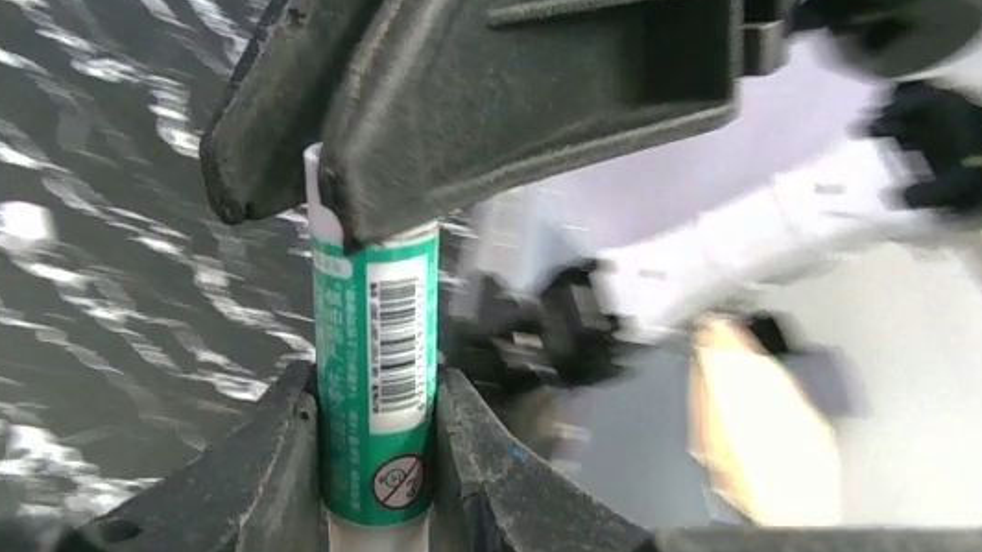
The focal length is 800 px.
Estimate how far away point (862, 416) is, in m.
2.510
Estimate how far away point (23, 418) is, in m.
0.402
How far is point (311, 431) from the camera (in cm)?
11.7
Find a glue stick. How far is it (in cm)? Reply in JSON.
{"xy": [373, 285], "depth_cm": 11.2}
